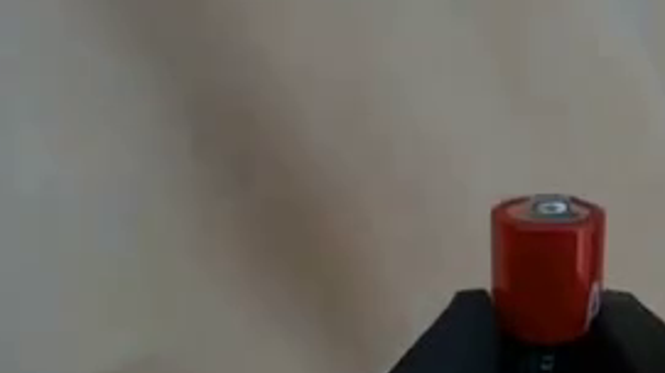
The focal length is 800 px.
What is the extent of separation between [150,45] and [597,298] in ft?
0.52

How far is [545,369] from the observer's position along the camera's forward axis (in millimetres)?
91

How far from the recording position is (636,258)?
0.758 ft

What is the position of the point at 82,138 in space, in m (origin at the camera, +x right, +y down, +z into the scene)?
(-0.064, -0.012, 0.219)

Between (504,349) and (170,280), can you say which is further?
(170,280)

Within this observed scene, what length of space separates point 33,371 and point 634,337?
0.588ft

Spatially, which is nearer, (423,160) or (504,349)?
(504,349)

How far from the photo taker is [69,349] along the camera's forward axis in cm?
22.2

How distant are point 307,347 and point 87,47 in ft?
0.32

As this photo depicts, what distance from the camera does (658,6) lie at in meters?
0.23

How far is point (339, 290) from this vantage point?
8.88 inches

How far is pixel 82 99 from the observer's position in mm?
219

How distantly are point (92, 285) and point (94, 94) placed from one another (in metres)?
0.05

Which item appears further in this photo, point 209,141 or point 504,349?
point 209,141

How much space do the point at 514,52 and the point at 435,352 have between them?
0.16 m

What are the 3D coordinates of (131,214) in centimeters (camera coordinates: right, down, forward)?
(-5.2, 0.8, 22.1)

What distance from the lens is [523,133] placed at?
0.745 feet

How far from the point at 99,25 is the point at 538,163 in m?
0.12

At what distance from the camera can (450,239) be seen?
0.23 meters

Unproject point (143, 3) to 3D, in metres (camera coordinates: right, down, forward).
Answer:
(-0.048, -0.048, 0.219)

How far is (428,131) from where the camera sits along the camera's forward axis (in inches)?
8.86
